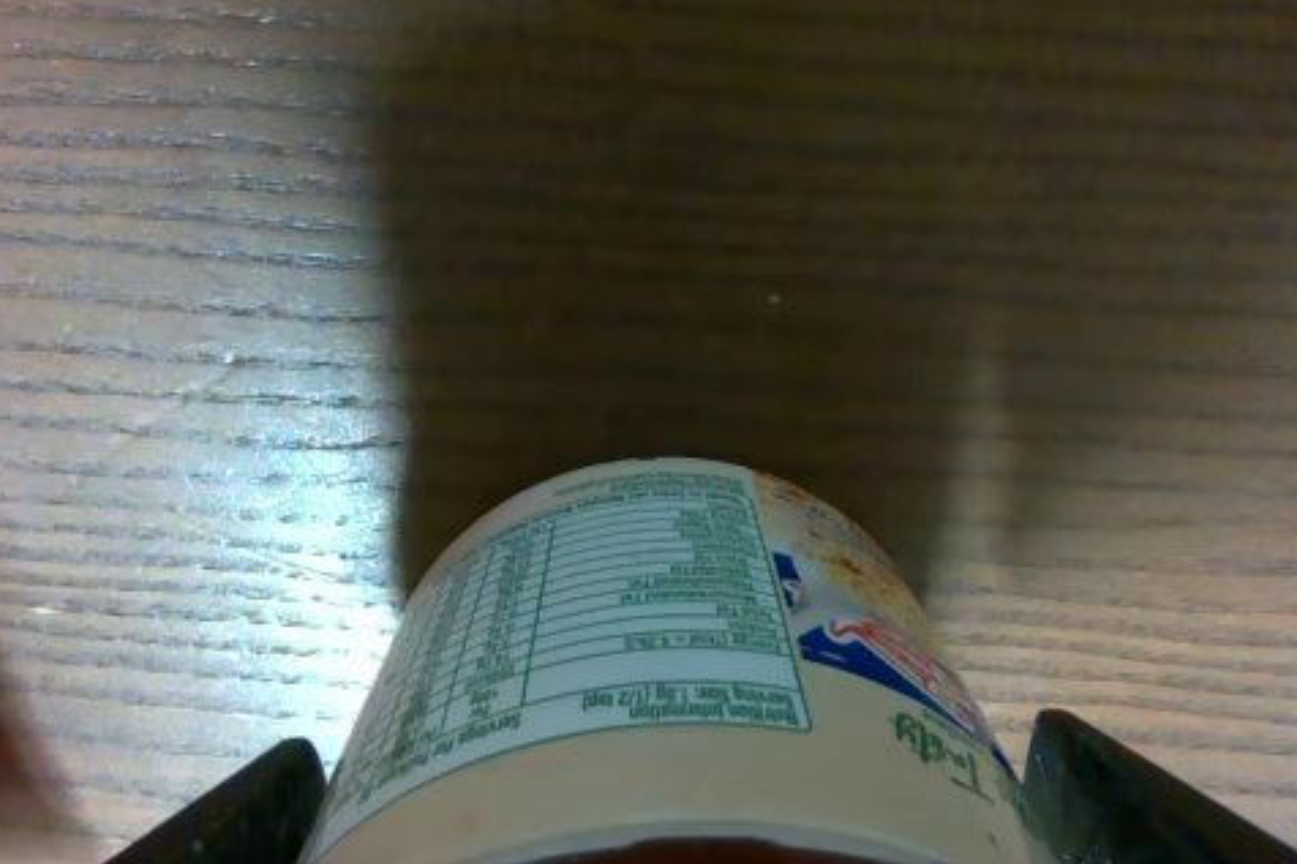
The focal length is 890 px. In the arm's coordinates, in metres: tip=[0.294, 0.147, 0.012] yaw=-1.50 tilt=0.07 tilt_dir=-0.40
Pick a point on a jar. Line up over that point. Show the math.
Jar: at (674, 780)
Going straight down, the gripper lands at: (651, 679)
Gap right in the picture ≈ 0.001 m
Gap up in the picture ≈ 0.026 m, after correcting for the viewing angle (in raw pixels, the point is below the landing spot)
Picture right, in the arm's axes = (cos(yaw), sin(yaw)) = (cos(-1.50), sin(-1.50)) = (0.071, -0.997)
Picture up, in the arm's axes = (-sin(yaw), cos(yaw)) = (0.997, 0.071)
Move = gap right × picture right + gap up × picture up = 0.001 × (0.071, -0.997) + 0.026 × (0.997, 0.071) = (0.026, 0.001) m
New position = tip + move = (0.294, 0.147) + (0.026, 0.001) = (0.320, 0.148) m
Length of the move = √(0.026² + 0.001²) = 0.026 m
Already lined up (within 0.02 m)? 0.026 ≥ 0.02, so no
